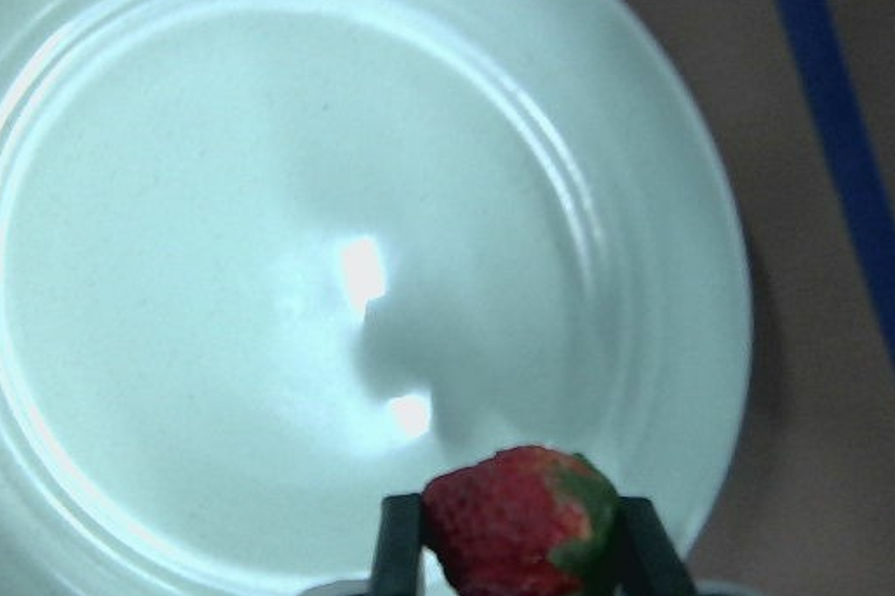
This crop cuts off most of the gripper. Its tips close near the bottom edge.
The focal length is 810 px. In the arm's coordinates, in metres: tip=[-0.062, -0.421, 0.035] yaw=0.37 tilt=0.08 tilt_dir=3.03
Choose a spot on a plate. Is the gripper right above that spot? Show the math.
Plate: at (296, 192)
Spot straight below the gripper: (501, 576)
Error right in the image ≈ -0.047 m
Error up in the image ≈ 0.078 m
Image right, in the arm's axes = (cos(yaw), sin(yaw)) = (cos(0.37), sin(0.37)) = (0.932, 0.362)
Image up, in the arm's axes = (-sin(yaw), cos(yaw)) = (-0.362, 0.932)
Move = error right * image right + error up * image up = -0.047 * (0.932, 0.362) + 0.078 * (-0.362, 0.932) = (-0.072, 0.056) m
New position = tip + move = (-0.062, -0.421) + (-0.072, 0.056) = (-0.134, -0.365) m
Length of the move = sqrt((-0.072)^2 + 0.056^2) = 0.091 m
Lined up (within 0.02 m)? 0.091 >= 0.02, so no
